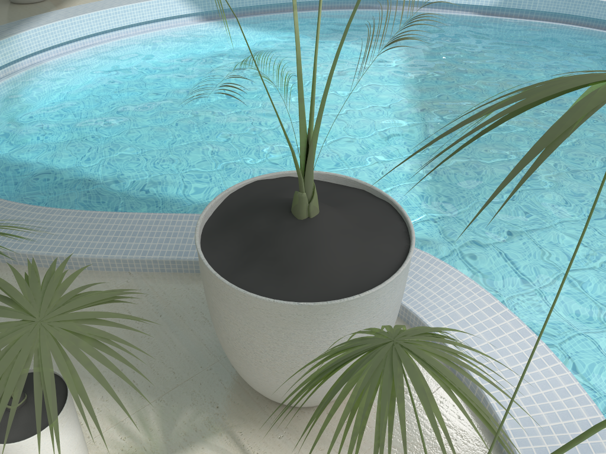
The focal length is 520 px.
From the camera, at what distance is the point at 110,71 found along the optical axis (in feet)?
16.4

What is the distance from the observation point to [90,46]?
18.2ft

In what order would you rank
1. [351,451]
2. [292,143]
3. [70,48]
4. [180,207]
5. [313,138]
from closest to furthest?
[351,451] < [313,138] < [180,207] < [292,143] < [70,48]

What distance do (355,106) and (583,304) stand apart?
2510 millimetres

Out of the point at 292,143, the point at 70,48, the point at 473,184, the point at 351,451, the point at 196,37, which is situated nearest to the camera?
the point at 351,451

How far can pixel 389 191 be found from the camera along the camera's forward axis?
341 cm

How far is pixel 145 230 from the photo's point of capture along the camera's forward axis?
2490mm

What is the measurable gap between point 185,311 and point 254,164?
5.50 feet

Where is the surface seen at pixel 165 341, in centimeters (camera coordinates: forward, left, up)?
(205, 54, -45)

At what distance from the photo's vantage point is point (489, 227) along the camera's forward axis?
122 inches

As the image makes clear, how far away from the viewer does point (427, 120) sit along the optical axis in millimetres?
4254

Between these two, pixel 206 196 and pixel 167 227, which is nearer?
pixel 167 227

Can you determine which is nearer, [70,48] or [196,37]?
[70,48]

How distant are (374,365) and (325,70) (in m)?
4.52

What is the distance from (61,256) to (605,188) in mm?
3295

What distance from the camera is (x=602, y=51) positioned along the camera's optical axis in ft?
18.6

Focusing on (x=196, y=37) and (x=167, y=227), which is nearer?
(x=167, y=227)

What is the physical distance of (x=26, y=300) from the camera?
1.07 metres

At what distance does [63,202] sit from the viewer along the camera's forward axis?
3254 mm

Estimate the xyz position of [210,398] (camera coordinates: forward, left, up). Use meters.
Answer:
(1.85, 0.32, -0.61)

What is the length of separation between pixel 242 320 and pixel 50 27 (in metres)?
4.82

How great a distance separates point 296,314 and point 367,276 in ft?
0.76

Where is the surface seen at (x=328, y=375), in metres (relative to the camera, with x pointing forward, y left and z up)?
(1.01, -0.05, -0.29)
